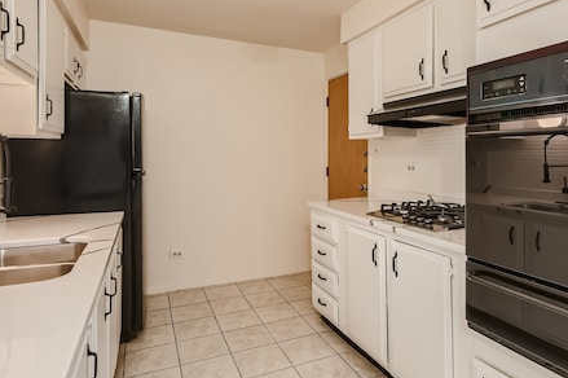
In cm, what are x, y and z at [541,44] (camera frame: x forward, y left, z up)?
(118, -89, 50)

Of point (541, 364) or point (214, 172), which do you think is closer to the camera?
point (541, 364)

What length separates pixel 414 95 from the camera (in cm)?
230

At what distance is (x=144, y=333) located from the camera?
291 centimetres

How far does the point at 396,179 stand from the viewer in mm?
2948

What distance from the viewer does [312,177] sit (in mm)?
4225

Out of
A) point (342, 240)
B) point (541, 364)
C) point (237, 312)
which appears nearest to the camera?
point (541, 364)

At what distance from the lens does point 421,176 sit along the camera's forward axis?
8.78 ft

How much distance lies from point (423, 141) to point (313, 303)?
155 centimetres

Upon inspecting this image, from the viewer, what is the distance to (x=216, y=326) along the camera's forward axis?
2.99 meters

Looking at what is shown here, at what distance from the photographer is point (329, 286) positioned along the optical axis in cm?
279

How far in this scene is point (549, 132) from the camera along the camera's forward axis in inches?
44.4

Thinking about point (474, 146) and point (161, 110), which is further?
point (161, 110)

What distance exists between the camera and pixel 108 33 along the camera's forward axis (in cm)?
335

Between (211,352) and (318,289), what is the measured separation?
0.89m

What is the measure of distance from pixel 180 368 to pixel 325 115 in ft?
9.32

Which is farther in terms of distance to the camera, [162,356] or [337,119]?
[337,119]

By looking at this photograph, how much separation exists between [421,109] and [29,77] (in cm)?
197

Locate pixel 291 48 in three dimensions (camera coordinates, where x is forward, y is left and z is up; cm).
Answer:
(397, -9, 156)

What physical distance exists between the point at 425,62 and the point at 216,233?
2.59m

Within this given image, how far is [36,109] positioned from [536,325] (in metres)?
2.32

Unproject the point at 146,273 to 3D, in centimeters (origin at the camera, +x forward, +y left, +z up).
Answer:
(366, 127, -78)

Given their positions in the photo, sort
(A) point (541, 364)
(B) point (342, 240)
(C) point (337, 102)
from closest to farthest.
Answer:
(A) point (541, 364)
(B) point (342, 240)
(C) point (337, 102)
